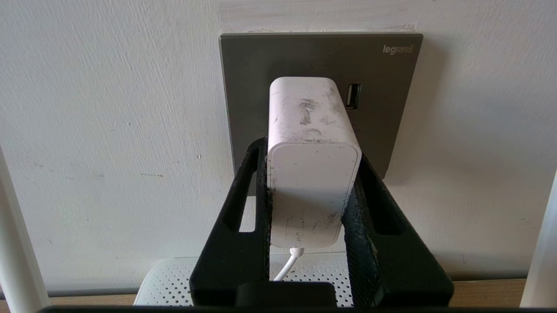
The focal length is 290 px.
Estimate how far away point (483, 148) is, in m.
0.165
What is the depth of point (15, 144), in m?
0.152
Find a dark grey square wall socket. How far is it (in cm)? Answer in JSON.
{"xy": [364, 60], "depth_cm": 12.5}
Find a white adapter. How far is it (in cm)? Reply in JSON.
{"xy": [314, 152], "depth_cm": 8.9}
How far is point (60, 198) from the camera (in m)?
0.172
